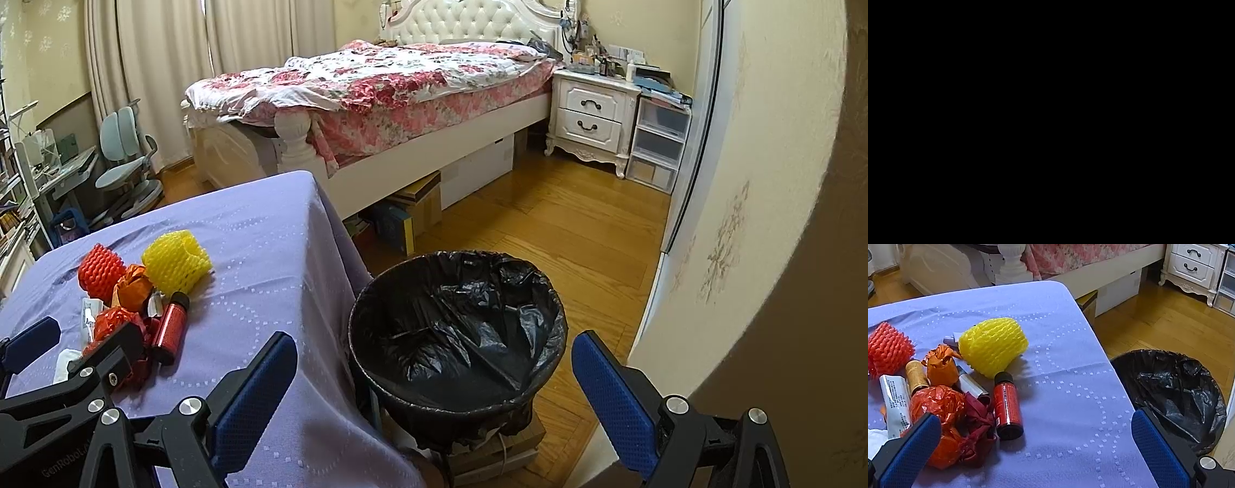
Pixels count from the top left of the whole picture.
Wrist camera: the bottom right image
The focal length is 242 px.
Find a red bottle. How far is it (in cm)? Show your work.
Position in the image: (1007, 404)
Edges: (994, 408), (1019, 403)
Apparent size = √((1019 - 994)² + (408 - 403)²) = 25 px
Real size ≈ 2.2 cm
Depth = focal length · real size / apparent size = 242 · 2.2 / 25 = 21.3 cm
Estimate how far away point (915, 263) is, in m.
1.709
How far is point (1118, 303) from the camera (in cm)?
158.6
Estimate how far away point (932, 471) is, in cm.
17.6
